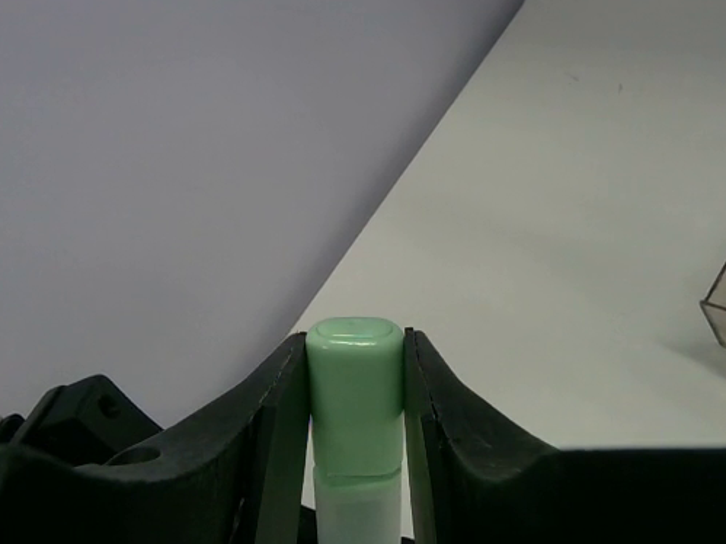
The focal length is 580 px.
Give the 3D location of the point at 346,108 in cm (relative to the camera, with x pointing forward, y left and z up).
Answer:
(60.3, 1.7, 17.1)

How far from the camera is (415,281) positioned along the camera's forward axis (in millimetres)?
545

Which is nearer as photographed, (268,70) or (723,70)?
(723,70)

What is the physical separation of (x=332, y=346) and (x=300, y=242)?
50.6 cm

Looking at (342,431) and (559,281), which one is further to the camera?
(559,281)

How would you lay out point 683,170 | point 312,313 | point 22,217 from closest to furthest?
point 683,170
point 22,217
point 312,313

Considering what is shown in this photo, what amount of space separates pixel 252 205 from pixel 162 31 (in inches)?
7.00

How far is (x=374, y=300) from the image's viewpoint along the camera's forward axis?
1.856 feet

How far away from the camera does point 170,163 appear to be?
51.9 cm

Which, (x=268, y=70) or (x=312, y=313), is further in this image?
(x=312, y=313)

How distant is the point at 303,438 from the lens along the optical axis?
4.76 inches

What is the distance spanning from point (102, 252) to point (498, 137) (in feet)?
1.276

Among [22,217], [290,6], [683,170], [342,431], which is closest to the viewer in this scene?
[342,431]

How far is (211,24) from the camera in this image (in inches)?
19.49

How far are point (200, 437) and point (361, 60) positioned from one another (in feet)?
1.849

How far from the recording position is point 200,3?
19.05 inches

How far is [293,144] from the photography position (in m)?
0.582

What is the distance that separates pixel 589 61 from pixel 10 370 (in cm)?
60.3

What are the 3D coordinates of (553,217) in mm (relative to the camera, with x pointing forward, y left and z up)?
(486, -162, 47)

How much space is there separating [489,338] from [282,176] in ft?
0.880

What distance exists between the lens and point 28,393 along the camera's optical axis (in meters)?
0.520

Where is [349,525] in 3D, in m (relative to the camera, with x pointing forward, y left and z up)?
(0.155, 0.004, -0.069)

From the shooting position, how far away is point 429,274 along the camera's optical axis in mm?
538
